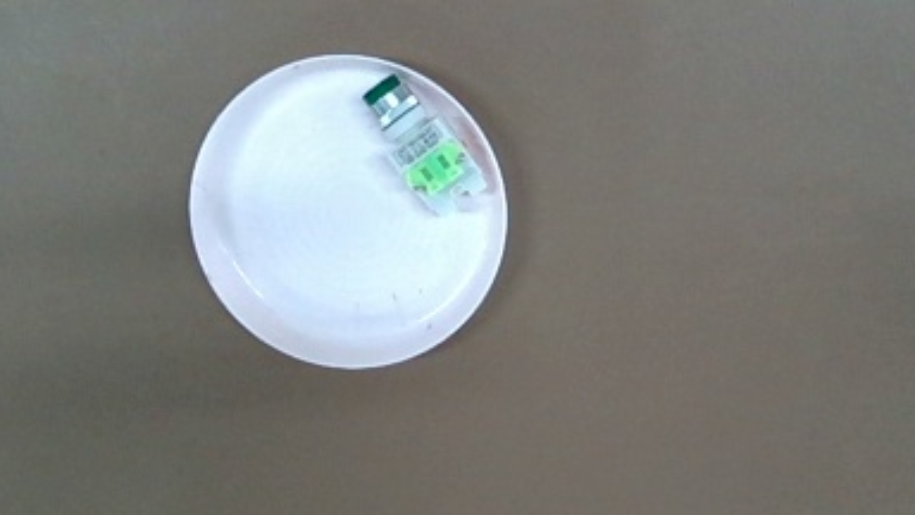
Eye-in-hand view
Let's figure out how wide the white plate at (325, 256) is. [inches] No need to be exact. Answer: 7 in
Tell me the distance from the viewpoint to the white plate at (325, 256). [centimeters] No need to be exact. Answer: 56 cm
